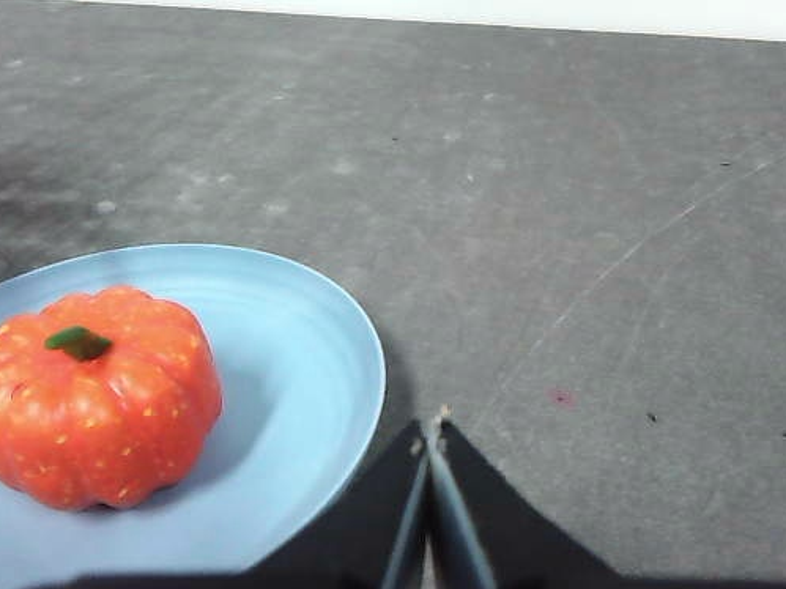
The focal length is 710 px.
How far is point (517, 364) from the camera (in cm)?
31.8
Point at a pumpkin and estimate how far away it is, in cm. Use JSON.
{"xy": [93, 400], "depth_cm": 22.4}
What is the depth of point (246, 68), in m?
0.621
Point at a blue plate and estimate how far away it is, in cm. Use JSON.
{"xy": [296, 348], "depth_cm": 31.8}
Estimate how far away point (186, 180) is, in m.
0.457
